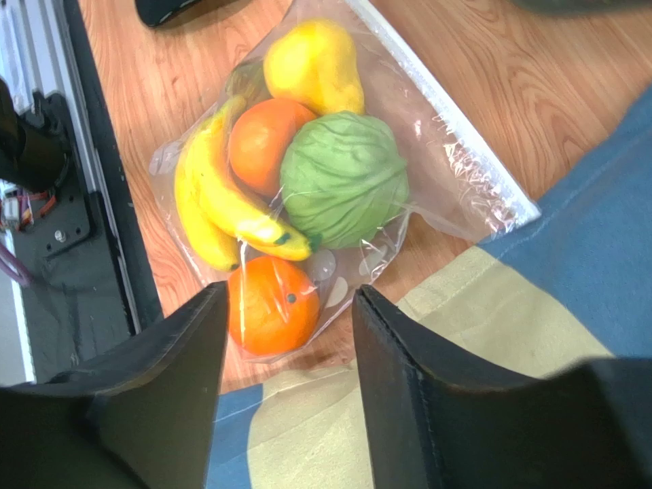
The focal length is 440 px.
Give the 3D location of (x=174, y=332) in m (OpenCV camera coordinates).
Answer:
(-0.034, 0.020, 0.096)

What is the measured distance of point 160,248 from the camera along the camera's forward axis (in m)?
0.421

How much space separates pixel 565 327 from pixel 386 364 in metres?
0.148

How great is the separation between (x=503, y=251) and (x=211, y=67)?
346 mm

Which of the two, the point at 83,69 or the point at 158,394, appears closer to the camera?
the point at 158,394

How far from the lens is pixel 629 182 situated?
0.237 m

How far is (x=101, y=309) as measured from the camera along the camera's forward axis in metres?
0.419

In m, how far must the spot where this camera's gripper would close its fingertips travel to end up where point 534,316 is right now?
0.135

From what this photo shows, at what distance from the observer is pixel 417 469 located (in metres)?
0.072

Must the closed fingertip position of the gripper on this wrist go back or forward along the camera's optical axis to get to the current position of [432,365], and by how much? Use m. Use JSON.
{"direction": "back", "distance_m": 0.069}

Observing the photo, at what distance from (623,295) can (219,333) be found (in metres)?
0.182

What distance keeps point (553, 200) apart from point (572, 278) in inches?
3.59

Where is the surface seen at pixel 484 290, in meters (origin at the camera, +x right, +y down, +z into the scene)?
(0.094, 0.027, 0.269)

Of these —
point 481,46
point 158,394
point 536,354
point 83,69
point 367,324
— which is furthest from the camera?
point 83,69

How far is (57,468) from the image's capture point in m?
0.047

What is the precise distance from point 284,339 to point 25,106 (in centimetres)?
47.0

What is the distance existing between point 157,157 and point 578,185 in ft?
1.218

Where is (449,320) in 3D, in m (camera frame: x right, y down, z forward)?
(0.073, 0.045, 0.266)

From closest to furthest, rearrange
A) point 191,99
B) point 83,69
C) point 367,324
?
point 367,324
point 191,99
point 83,69

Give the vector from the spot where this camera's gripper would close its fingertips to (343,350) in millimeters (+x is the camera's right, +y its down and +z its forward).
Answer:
(27, 69, 208)

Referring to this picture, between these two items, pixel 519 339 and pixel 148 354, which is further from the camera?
pixel 519 339

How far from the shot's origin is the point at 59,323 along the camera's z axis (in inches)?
16.69

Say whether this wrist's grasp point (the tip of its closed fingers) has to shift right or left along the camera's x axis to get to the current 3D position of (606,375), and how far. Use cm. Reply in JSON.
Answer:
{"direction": "right", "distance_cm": 3.5}

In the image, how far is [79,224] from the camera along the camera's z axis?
44.0cm

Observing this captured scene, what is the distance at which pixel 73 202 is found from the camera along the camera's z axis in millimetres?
448

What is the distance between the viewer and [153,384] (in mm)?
70

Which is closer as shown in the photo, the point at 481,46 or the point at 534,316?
the point at 534,316
